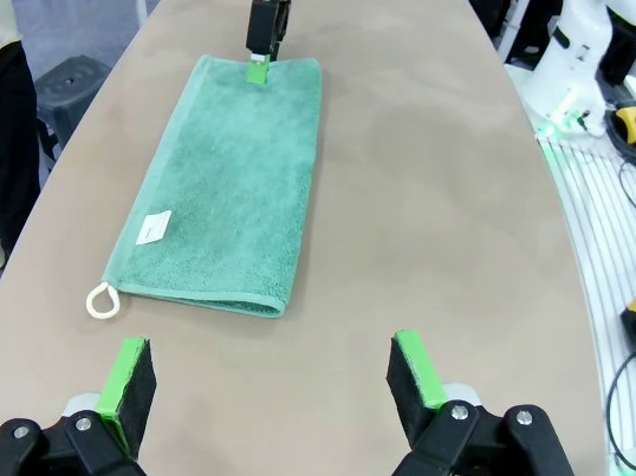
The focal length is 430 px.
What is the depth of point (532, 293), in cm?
36.9
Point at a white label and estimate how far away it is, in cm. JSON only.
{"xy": [155, 225], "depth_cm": 39.5}
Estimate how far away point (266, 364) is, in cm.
32.7
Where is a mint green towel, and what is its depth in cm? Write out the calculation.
Pixel: (231, 167)
Edge pixels: (146, 179), (306, 204)
Apparent size = sqrt((306 - 146)^2 + (204 - 179)^2) = 162 px
True size ≈ 16.5 cm
Depth = focal length * true size / apparent size = 430 * 16.5 / 162 = 43.8 cm
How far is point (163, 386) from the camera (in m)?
0.312
